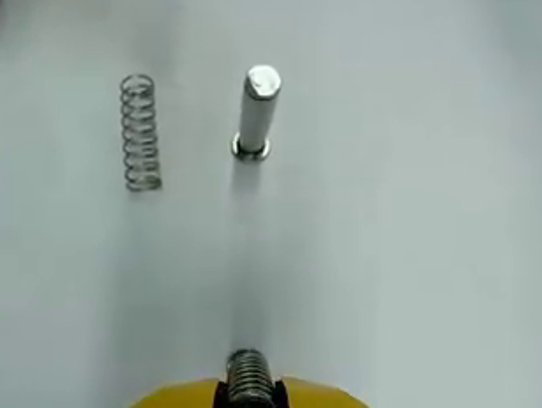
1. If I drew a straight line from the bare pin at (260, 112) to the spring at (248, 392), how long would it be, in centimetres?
The spring at (248, 392) lies at a distance from the bare pin at (260, 112) of about 8.9 cm.
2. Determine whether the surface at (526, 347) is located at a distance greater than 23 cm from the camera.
no
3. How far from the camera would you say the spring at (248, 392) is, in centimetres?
In camera coordinates, the spring at (248, 392) has a depth of 10.6 cm.
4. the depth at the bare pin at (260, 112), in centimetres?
Relative to the camera, the bare pin at (260, 112) sits at a depth of 11.8 cm.
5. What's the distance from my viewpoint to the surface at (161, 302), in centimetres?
The z-distance from the camera to the surface at (161, 302) is 14.1 cm.
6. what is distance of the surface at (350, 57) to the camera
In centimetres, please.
Seen from the camera, the surface at (350, 57) lies at a depth of 17.9 cm.
